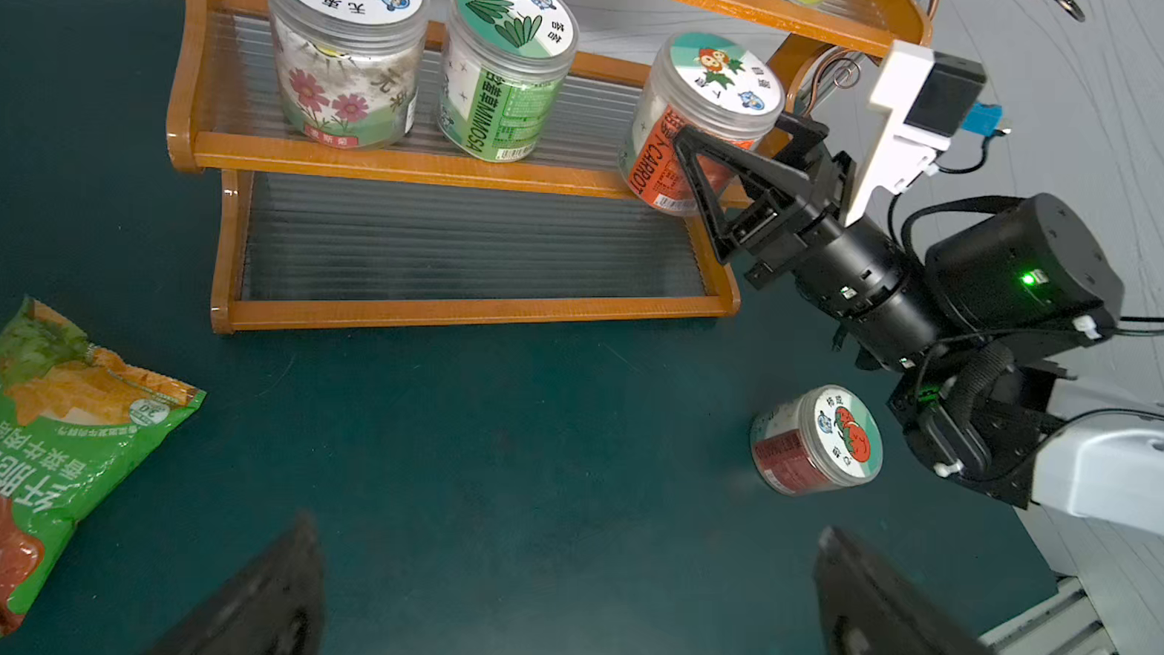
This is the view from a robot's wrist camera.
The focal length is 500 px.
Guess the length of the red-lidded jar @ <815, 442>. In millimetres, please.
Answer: About 116 millimeters, I think.
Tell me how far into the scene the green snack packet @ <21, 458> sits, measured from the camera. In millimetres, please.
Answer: Close to 283 millimeters.
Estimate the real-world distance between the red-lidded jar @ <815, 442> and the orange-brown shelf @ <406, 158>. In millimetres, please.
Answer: They're about 406 millimeters apart.
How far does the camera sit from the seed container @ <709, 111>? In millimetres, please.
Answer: The camera is 291 millimeters from the seed container @ <709, 111>.
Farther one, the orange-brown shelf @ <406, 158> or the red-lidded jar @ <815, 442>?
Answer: Probably the red-lidded jar.
